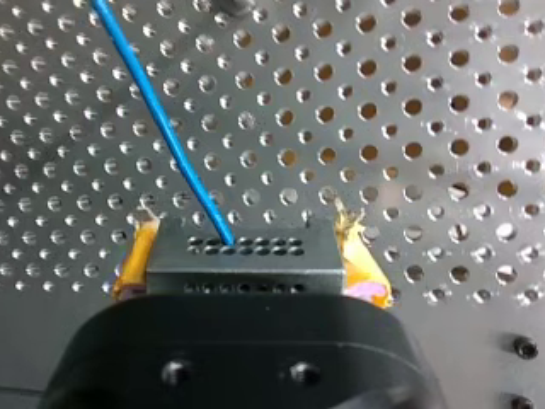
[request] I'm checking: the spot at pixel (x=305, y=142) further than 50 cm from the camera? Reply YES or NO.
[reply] NO.
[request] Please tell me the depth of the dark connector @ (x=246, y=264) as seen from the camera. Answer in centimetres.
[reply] 10.7 cm.
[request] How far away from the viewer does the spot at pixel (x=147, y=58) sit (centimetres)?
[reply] The depth is 27.5 cm.
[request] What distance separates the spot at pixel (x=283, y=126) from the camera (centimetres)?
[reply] 26.2 cm or so.
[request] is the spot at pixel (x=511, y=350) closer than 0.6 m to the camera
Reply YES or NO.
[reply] YES.
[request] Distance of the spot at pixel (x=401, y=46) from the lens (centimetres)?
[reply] I'd estimate 24.8 cm.
